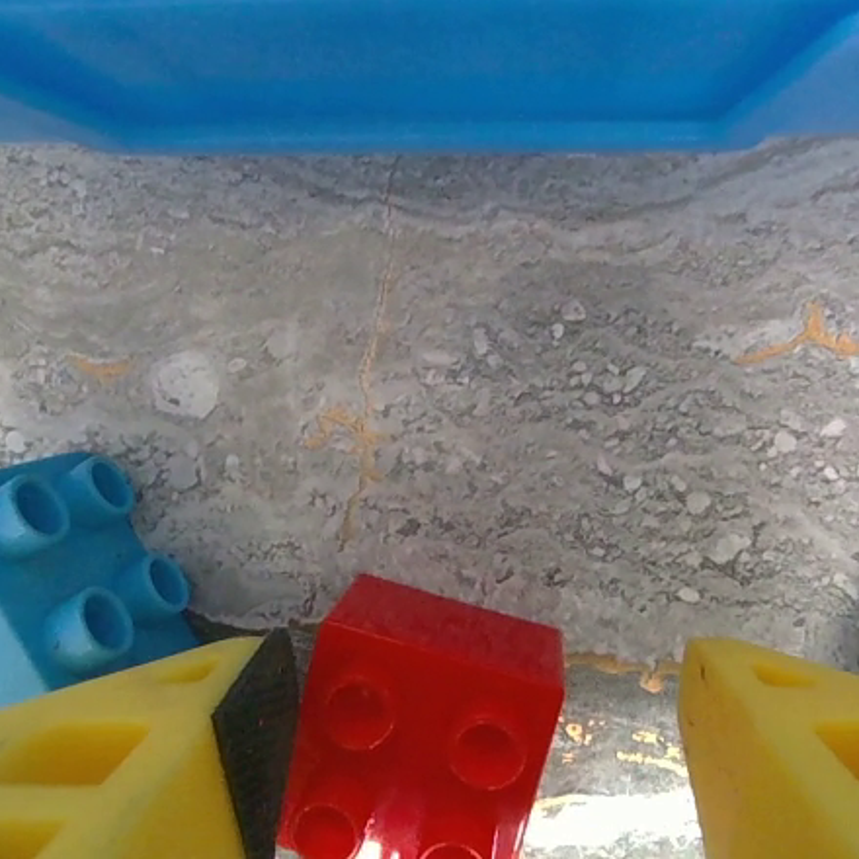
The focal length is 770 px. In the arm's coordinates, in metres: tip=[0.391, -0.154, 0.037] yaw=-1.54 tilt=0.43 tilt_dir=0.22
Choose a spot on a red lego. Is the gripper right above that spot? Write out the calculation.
Red lego: pixel (422, 713)
Where the gripper would land: (481, 679)
Gap right in the image ≈ -0.007 m
Gap up in the image ≈ -0.004 m
Image right, in the arm's axes = (cos(yaw), sin(yaw)) = (cos(-1.54), sin(-1.54)) = (0.031, -1.000)
Image up, in the arm's axes = (-sin(yaw), cos(yaw)) = (1.000, 0.031)
Move = gap right × image right + gap up × image up = -0.007 × (0.031, -1.000) + (-0.004) × (1.000, 0.031) = (-0.004, 0.007) m
Goal = tip + move = (0.391, -0.154) + (-0.004, 0.007) = (0.387, -0.147) m
Distance to move = √((-0.004)² + 0.007²) = 0.008 m
Lined up (within 0.02 m)? 0.008 < 0.02, so yes
